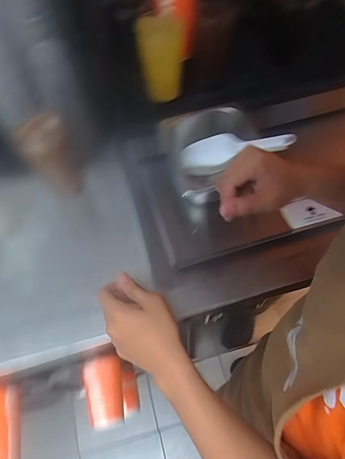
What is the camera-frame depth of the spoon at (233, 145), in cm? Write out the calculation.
Edge pixels: (181, 163), (295, 135)
Real size across the view ~ 21.4 cm
Size in pixels = sqrt((295 - 181)**2 + (163 - 135)**2) = 117 px
Focal length ~ 330 px
Distance from the camera = focal length * real size / size in pixels = 330 * 21.4 / 117 = 60.4 cm
